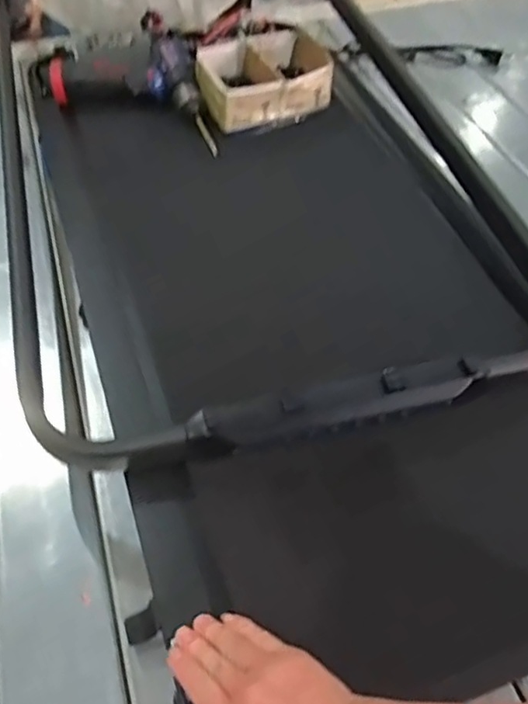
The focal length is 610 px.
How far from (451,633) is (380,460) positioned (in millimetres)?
151

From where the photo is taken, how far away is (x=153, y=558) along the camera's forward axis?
1.612ft

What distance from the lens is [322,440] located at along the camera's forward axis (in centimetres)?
54.5

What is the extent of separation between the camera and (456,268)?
725 mm

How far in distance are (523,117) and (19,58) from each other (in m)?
0.96

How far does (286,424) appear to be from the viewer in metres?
0.55

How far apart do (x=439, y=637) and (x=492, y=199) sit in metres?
0.47

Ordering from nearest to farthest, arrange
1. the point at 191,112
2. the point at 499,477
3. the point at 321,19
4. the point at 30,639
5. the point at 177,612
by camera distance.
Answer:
1. the point at 177,612
2. the point at 30,639
3. the point at 499,477
4. the point at 191,112
5. the point at 321,19

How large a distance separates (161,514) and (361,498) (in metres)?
0.17

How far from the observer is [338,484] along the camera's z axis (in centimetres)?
54.2

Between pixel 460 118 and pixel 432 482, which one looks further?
pixel 460 118

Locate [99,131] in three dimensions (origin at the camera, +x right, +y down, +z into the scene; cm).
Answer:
(-22.5, -30.2, 82.5)

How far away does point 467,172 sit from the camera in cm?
76.2

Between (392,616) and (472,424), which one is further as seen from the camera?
(472,424)

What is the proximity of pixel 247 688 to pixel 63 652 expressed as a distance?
199 mm

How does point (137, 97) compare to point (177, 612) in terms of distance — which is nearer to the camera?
point (177, 612)

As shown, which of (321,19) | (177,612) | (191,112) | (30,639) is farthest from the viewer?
(321,19)

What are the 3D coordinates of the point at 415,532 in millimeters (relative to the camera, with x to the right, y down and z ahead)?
(130, 156, 532)

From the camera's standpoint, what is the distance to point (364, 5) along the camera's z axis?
1.38m

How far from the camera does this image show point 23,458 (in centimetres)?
61.3

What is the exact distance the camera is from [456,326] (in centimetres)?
68.7

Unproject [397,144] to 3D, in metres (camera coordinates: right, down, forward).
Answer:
(0.189, -0.293, 0.870)

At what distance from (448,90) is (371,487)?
86.9 cm
